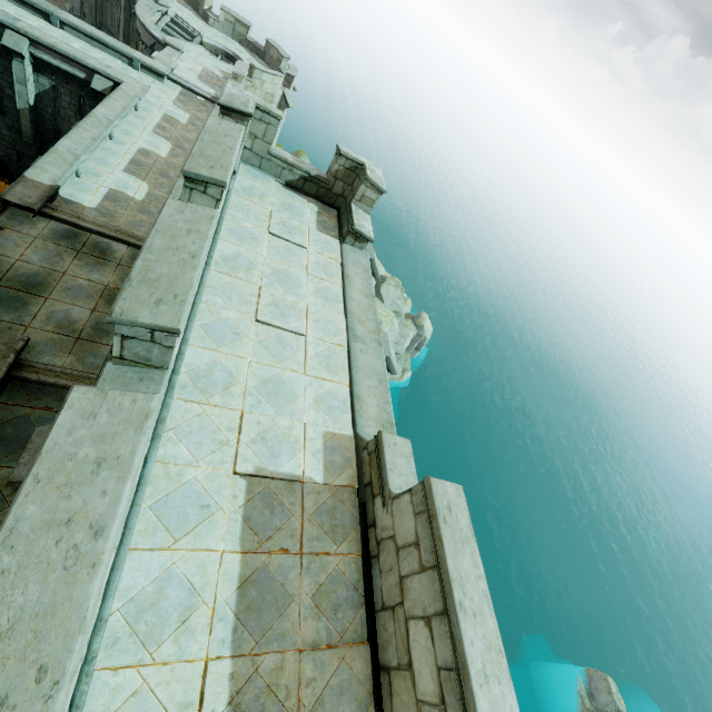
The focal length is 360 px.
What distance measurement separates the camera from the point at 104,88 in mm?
16000

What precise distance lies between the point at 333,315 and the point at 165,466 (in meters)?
4.02

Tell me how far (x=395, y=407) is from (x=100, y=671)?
39.0 meters

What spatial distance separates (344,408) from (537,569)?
57.8 metres

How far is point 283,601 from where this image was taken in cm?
384

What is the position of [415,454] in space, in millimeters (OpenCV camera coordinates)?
(7900, 13068, 47250)

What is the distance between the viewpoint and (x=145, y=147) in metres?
15.1

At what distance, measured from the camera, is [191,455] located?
4.23 meters

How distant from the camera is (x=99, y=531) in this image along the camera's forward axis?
92.5 inches

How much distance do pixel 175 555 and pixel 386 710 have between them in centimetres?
267

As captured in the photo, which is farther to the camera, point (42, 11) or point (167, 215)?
point (42, 11)

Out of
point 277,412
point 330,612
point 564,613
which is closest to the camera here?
point 330,612

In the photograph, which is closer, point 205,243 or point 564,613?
point 205,243

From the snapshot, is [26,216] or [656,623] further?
[656,623]

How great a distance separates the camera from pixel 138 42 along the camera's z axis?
23938 mm

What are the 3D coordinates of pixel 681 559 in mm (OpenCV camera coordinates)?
(50930, 31777, 55719)

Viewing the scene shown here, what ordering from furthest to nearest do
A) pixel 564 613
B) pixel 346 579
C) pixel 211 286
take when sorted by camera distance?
1. pixel 564 613
2. pixel 211 286
3. pixel 346 579

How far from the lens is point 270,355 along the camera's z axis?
18.8 ft

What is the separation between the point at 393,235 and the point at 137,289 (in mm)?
73486

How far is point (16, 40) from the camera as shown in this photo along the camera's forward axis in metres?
14.7

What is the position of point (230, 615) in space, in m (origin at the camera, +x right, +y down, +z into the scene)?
(-1.25, 2.59, 3.55)

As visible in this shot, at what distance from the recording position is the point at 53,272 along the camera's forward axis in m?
9.61

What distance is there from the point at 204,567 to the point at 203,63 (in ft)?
93.8
